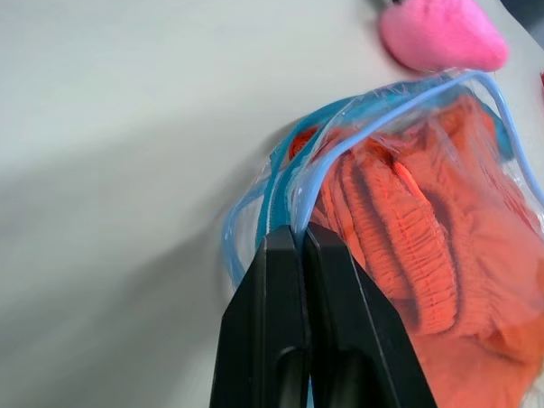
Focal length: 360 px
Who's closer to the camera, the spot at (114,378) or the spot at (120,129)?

the spot at (114,378)

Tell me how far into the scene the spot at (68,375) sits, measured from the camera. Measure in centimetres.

approx. 10.5 centimeters

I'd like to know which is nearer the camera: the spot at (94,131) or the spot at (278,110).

the spot at (94,131)

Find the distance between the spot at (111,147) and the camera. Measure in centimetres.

approx. 14.2 centimeters

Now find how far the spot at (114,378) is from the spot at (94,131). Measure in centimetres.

approx. 9.2 centimeters

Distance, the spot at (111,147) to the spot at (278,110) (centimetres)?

approx. 9.4 centimeters

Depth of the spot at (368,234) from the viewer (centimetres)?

approx. 13.1 centimeters

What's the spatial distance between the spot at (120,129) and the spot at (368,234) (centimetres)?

approx. 10.8 centimeters

